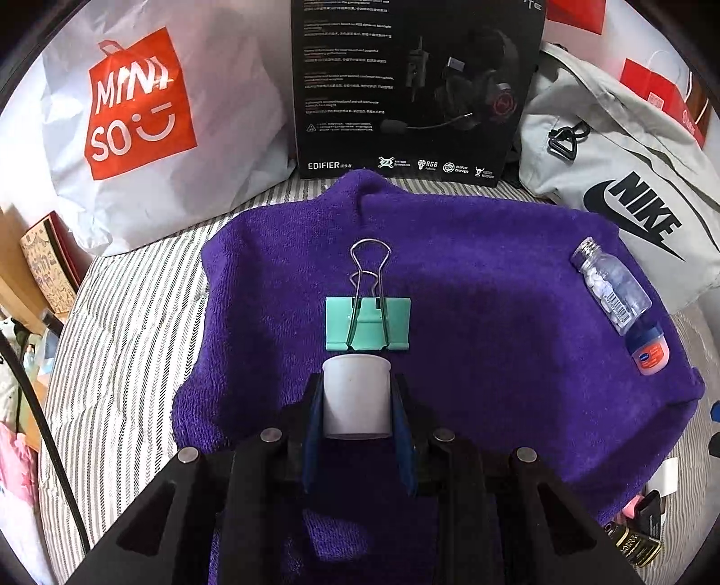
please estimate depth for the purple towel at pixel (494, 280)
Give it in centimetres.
16.6
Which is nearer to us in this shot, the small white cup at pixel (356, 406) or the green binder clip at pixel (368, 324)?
small white cup
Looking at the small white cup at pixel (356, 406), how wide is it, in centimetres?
2.5
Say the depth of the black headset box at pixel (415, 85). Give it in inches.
6.3
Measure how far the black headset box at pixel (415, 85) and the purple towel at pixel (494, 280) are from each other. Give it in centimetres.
16.5
